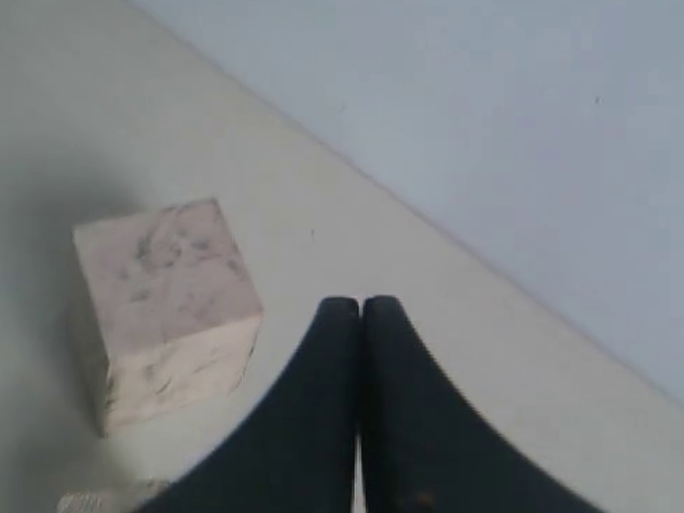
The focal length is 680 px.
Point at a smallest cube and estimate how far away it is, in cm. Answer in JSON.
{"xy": [168, 314], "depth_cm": 33.5}
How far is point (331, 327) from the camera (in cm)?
10.3
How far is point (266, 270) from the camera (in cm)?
45.9
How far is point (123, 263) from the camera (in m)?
0.35
